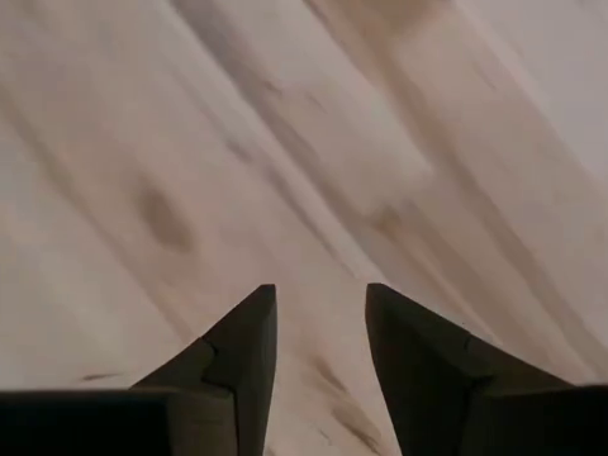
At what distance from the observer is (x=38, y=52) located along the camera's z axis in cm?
19.6

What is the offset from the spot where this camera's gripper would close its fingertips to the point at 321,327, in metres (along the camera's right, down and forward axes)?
(0.001, 0.026, 0.080)

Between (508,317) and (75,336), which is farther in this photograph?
(75,336)

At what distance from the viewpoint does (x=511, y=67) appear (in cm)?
16.7

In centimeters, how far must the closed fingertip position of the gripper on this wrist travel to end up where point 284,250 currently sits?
8.0

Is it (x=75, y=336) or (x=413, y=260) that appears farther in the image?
(x=75, y=336)

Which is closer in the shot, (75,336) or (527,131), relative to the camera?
(527,131)

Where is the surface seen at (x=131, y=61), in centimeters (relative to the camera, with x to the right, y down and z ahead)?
(-8.1, -7.8, 18.9)

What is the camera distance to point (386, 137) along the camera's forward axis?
17.6cm

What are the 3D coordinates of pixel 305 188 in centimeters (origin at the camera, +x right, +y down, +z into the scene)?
(0.1, -1.8, 18.3)

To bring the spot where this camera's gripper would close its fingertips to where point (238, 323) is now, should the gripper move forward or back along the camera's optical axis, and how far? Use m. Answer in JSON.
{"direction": "back", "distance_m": 0.030}

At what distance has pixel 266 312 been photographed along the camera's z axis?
0.09 m

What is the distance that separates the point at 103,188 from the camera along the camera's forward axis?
0.20 meters

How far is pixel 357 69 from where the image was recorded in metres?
0.17

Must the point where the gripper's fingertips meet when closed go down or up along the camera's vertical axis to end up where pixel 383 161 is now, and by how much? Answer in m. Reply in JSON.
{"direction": "up", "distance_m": 0.047}

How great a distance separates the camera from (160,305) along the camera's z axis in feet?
0.66

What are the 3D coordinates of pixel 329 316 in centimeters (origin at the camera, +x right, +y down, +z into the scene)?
(1.2, 4.0, 18.8)

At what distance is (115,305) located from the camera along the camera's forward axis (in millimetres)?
203

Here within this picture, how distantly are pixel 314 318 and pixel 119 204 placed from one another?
0.11 m

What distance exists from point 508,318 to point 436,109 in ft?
0.30

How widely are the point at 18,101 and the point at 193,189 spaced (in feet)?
0.34

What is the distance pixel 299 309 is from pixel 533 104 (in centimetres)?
13.0

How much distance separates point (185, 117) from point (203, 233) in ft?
0.18

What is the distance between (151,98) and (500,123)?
0.15 meters

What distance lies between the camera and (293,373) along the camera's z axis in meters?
0.19
